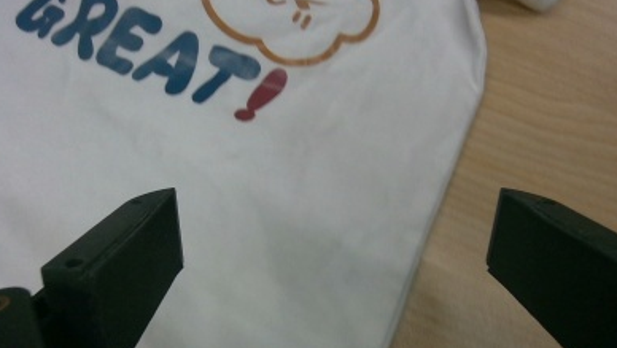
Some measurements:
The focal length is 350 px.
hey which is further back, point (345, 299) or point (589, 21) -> point (589, 21)
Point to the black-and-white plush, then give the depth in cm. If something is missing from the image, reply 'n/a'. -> n/a
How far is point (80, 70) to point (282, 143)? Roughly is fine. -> 11 cm
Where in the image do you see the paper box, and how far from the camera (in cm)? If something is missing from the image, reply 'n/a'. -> n/a
